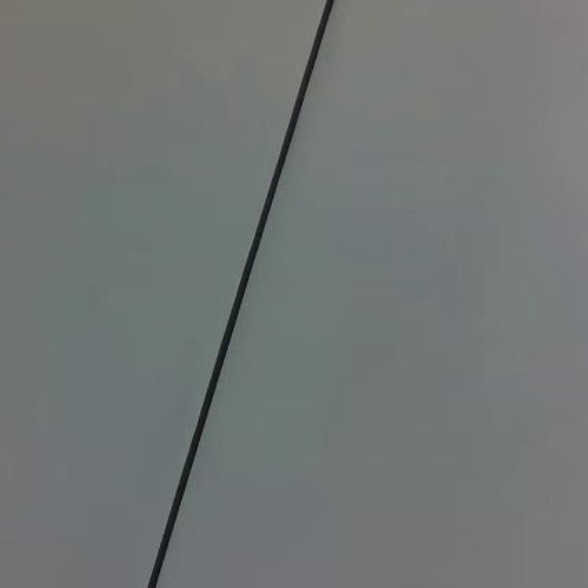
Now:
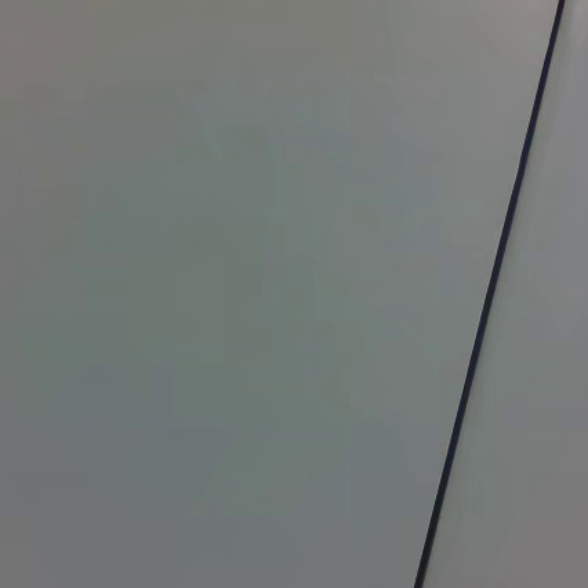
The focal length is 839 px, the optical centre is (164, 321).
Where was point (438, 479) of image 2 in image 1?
[246, 248]
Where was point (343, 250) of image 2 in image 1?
[168, 25]
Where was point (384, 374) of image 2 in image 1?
[202, 150]
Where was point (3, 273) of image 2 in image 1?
out of view
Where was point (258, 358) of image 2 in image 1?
[81, 133]
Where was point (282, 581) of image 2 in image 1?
[98, 342]
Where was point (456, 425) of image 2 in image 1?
[266, 198]
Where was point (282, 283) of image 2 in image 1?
[106, 58]
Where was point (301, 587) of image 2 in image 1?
[116, 346]
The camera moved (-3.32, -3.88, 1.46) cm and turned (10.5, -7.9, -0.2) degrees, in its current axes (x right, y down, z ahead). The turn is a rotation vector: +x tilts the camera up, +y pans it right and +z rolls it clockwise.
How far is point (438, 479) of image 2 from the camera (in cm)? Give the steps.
Match in image 1: (246, 248)
Lens distortion: small
With the camera's turn undone = (246, 248) rotated by (-10.5, 7.9, 0.2) degrees = (366, 403)
Shift in y = 403 - 479 = -76 px
Pixels from centre = 403 - 321 = 82 px
Depth = (focal length × move down - pixels from centre × move ahead) / shift = (839 × (-3.88) - 82 × 1.46) / (-76) = (-3255.32 - 119.72) / (-76) = -3375.04 / (-76) = 44.4 cm
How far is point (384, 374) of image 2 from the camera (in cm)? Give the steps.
Match in image 1: (202, 150)
Lens distortion: small
With the camera's turn undone = (202, 150) rotated by (-10.5, 7.9, 0.2) degrees = (318, 305)
Shift in y = 305 - 374 = -69 px
Pixels from centre = 305 - 321 = -16 px
Depth = (focal length × move down - pixels from centre × move ahead) / shift = (839 × (-3.88) - (-16) × 1.46) / (-69) = (-3255.32 - (-23.36)) / (-69) = -3231.96 / (-69) = 46.8 cm
